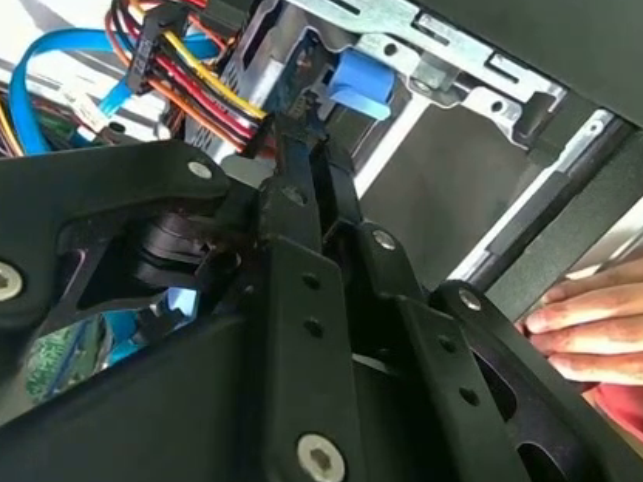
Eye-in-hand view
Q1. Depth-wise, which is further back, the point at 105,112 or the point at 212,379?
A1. The point at 105,112

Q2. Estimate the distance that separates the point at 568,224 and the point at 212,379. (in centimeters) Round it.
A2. Approximately 14 centimeters

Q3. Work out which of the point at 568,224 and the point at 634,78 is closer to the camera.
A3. The point at 634,78

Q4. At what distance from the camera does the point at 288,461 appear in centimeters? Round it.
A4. Approximately 6 centimeters

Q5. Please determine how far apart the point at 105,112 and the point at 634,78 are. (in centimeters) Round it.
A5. Approximately 19 centimeters

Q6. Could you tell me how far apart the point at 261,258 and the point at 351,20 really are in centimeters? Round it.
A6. Approximately 7 centimeters

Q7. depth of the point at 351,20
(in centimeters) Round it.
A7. Approximately 14 centimeters

